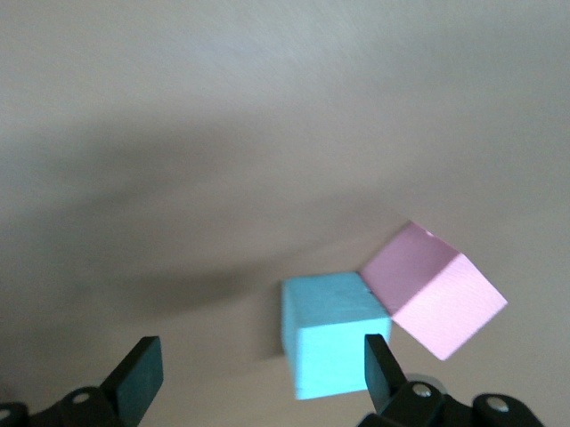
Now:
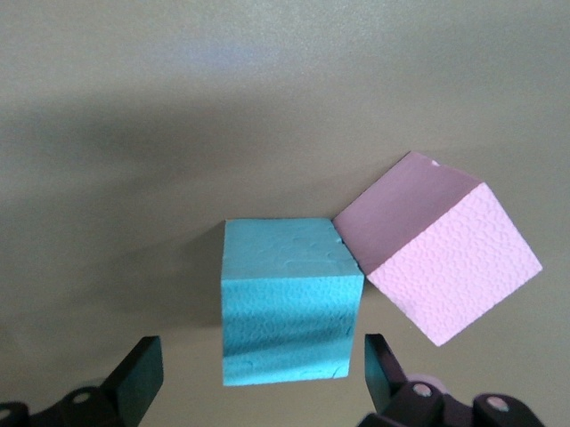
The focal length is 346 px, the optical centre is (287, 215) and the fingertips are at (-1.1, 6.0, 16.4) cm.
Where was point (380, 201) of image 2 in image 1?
[393, 260]
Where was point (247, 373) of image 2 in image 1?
[316, 389]
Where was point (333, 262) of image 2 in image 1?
[367, 309]
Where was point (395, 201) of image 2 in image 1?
[404, 261]
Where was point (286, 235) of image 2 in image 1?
[330, 289]
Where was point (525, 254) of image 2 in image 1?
[494, 294]
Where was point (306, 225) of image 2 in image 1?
[341, 279]
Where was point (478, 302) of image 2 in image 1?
[466, 328]
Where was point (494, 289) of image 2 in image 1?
[476, 319]
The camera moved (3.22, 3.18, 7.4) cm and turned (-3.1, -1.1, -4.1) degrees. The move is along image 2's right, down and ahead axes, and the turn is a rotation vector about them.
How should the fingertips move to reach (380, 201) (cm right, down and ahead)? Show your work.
In image 1: (393, 260)
Lens distortion: small
Without the rotation = (393, 260) rotated by (3.1, 1.1, 4.1) degrees = (397, 249)
Shift in y = 249 - 201 = 48 px
Pixels from centre = 249 - 215 = 34 px
Depth = (focal length * move down - pixels from centre * move ahead) / shift = (346 * 3.18 - 34 * 7.4) / 48 = (1100.28 - 251.6) / 48 = 848.68 / 48 = 17.7 cm
Right of the camera = (x - centre x) * depth / focal length = (380 - 287) * 17.7 / 346 = 4.8 cm
Down from the camera = (y - centre y) * depth / focal length = (201 - 215) * 17.7 / 346 = -0.7 cm
From the fingertips = (right, down, depth) - fingertips = (4.8, -0.7, 17.7) - (-1.1, 6.0, 16.4) = (5.9, -6.7, 1.3) cm
Between the fingers? no
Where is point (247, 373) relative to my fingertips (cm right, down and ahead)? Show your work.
In image 1: (316, 389)
Lens distortion: small
Without the rotation = (316, 389) rotated by (3.1, 1.1, 4.1) degrees = (310, 368)
Shift in x = 310 - 247 = 63 px
Pixels from centre = 310 - 287 = 23 px
Depth = (focal length * move right - pixels from centre * move ahead) / shift = (346 * 3.22 - 23 * 7.4) / 63 = (1114.12 - 170.2) / 63 = 943.92 / 63 = 15.0 cm
Right of the camera = (x - centre x) * depth / focal length = (247 - 287) * 15.0 / 346 = -1.7 cm
Down from the camera = (y - centre y) * depth / focal length = (373 - 215) * 15.0 / 346 = 6.8 cm
From the fingertips = (right, down, depth) - fingertips = (-1.7, 6.8, 15.0) - (-1.1, 6.0, 16.4) = (-0.6, 0.8, -1.4) cm
Between the fingers? yes
